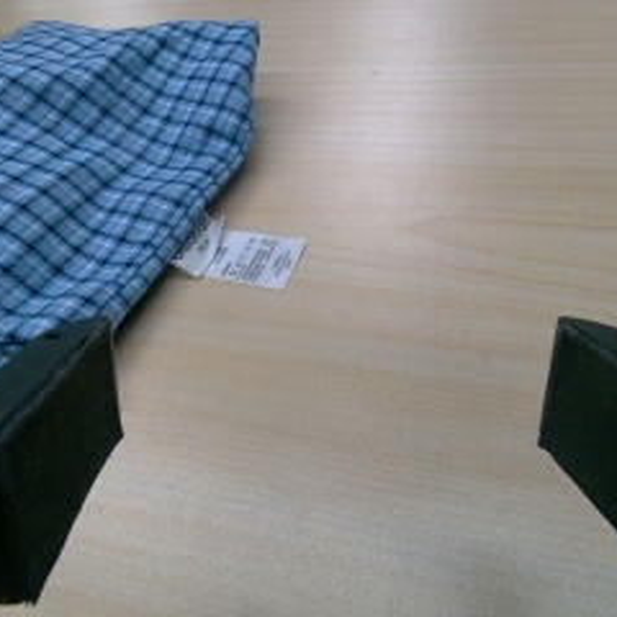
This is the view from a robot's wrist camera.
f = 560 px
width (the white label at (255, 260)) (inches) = 1.2
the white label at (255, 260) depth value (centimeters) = 19.9
